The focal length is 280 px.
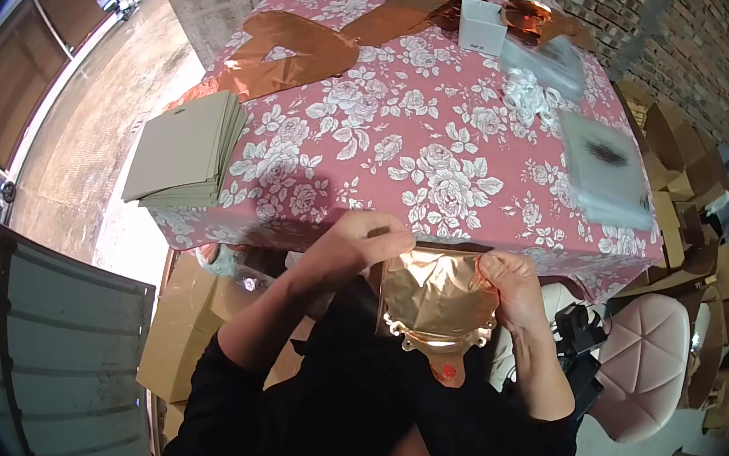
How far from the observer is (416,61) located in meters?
0.456

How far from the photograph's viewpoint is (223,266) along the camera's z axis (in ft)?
2.303

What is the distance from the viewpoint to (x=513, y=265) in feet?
0.957

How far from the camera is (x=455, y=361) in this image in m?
0.270

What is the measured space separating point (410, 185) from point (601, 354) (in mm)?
782

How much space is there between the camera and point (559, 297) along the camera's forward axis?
611 mm

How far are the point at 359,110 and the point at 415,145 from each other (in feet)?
0.359

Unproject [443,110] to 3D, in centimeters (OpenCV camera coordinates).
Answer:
(12.6, -19.0, 41.5)

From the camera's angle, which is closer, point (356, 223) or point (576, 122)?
point (356, 223)

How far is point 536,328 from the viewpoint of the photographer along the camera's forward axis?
0.883 feet

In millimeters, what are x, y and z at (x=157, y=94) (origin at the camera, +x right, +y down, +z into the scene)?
(-2129, -1347, 2063)

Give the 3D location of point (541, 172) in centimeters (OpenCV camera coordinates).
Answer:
(27.5, -8.6, 37.3)

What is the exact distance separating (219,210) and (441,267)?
319mm

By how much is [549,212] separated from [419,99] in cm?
27.3

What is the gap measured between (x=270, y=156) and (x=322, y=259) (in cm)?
21.5

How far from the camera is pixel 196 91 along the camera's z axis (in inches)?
18.29

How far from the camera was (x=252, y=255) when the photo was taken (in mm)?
664

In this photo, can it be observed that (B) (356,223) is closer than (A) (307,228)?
Yes

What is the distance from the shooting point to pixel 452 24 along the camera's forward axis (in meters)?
0.509

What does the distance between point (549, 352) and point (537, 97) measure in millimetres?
421
